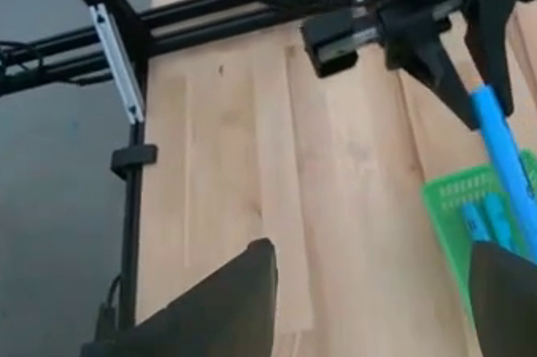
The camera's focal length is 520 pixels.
**Question:** Which way is the green tray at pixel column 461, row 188, left or right of the gripper jaws?
**Answer:** Right.

**Question:** Give the distance from the end effector fingertips to the blue marker at pixel column 496, row 134. [meters] No need to be exact.
**Answer:** 0.22 m.

**Question:** Quick check: fingertips to the green tray, along the approach axis, how far, in meters? No need to be exact.
**Answer:** 0.37 m.

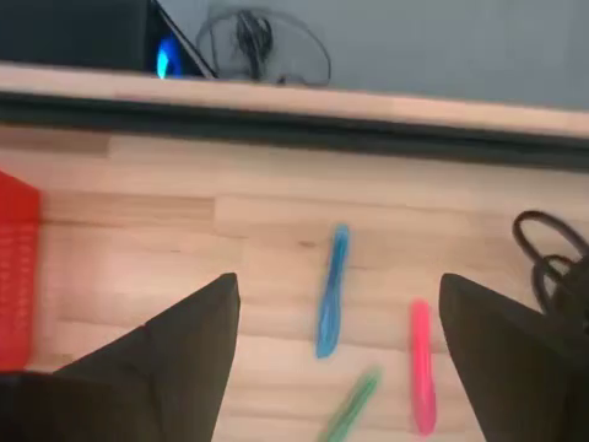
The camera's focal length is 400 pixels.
**Question:** Which way is the pink marker at pixel column 423, row 394, left or right of the gripper jaws?
**Answer:** Right.

**Question:** Give the distance from the end effector fingertips to the blue marker at pixel column 328, row 330. [meters] No need to be exact.
**Answer:** 0.17 m.

**Question:** Quick check: fingertips to the pink marker at pixel column 423, row 394, along the approach axis, how far, in meters? No need to be exact.
**Answer:** 0.11 m.

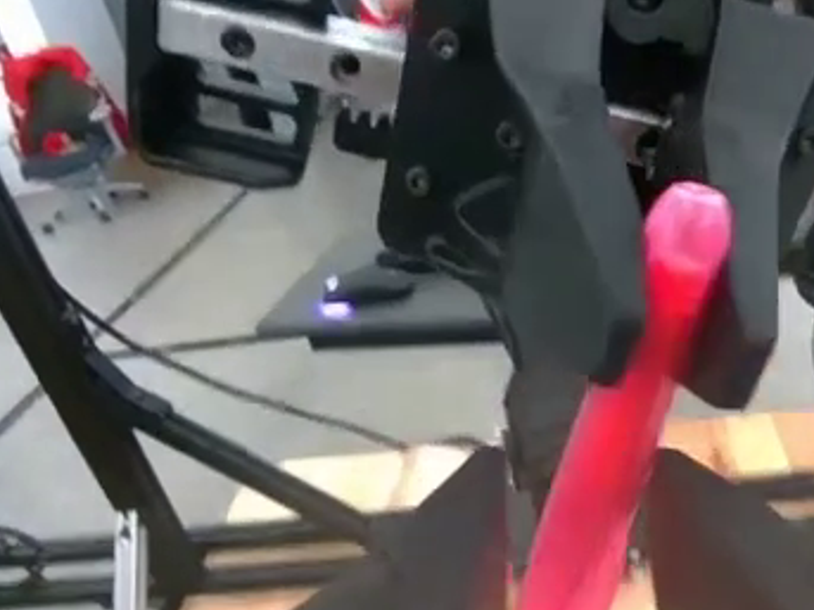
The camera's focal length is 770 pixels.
**Question:** Give the distance from the end effector fingertips to the pink marker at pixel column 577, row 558. [meters] No need to be exact.
**Answer:** 0.01 m.

